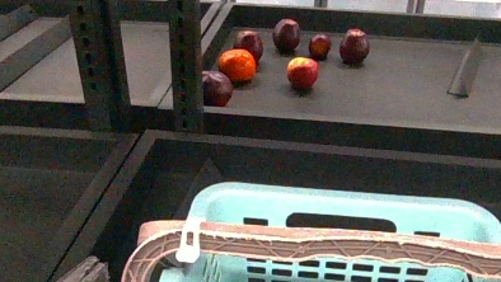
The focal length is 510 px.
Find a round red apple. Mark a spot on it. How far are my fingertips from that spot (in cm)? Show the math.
Where the fingertips would meet: at (311, 272), depth ≈ 10.2 cm
Round red apple: at (301, 70), depth ≈ 119.3 cm
Forward = object depth - fingertip depth = 119.3 - 10.2 = 109.1 cm
Right of the fingertips ≈ 7.4 cm
Down from the fingertips ≈ -24.5 cm
Straight-line distance = sqrt(forward^2 + right^2 + down^2) = sqrt(109.1^2 + 7.4^2 + (-24.5)^2) = 112.1 cm
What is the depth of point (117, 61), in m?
0.859
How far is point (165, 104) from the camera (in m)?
0.942
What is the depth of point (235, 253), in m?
0.272
